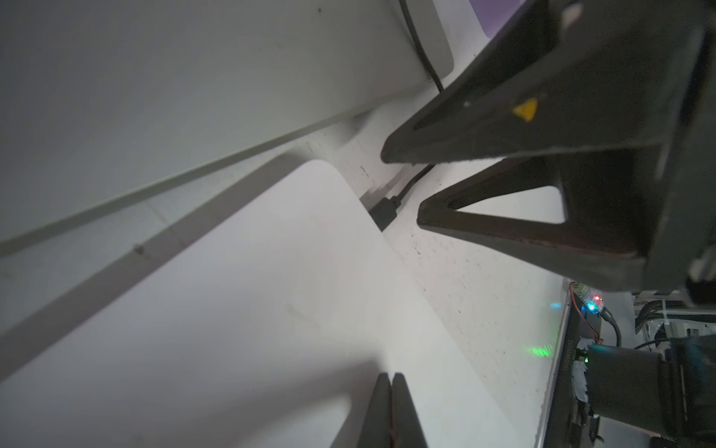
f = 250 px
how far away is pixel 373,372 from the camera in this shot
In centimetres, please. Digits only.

9.4

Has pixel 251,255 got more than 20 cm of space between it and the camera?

no

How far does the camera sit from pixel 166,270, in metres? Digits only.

0.062

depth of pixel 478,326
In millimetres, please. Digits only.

168

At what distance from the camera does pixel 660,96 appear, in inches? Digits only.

1.7

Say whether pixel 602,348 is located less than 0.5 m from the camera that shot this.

yes

